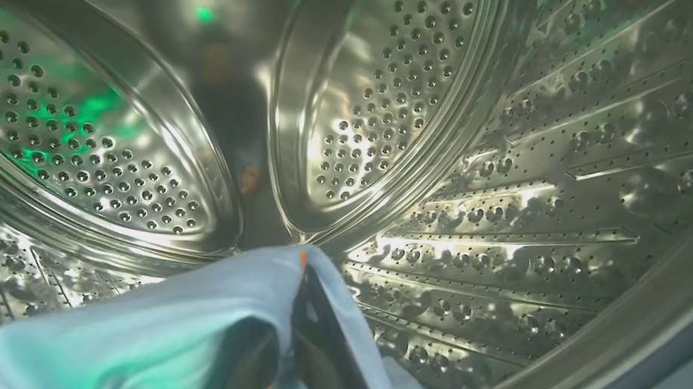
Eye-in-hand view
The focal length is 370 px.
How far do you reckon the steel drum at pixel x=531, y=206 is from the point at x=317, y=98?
The real-world distance between the steel drum at pixel x=531, y=206 and the point at x=317, y=98 is approximately 20 centimetres.
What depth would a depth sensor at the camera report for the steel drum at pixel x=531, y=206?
The distance from the camera to the steel drum at pixel x=531, y=206 is 30 centimetres.
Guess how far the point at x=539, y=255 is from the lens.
The point at x=539, y=255 lies at roughly 27 centimetres from the camera.
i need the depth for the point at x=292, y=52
The z-distance from the camera to the point at x=292, y=52 is 32 centimetres.
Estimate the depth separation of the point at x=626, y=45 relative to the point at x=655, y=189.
Along the optical axis, the point at x=626, y=45 is offset behind the point at x=655, y=189 by 4 centimetres.
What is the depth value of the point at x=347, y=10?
Measured from the camera, the point at x=347, y=10 is 32 centimetres away.
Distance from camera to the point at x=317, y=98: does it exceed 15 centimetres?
yes
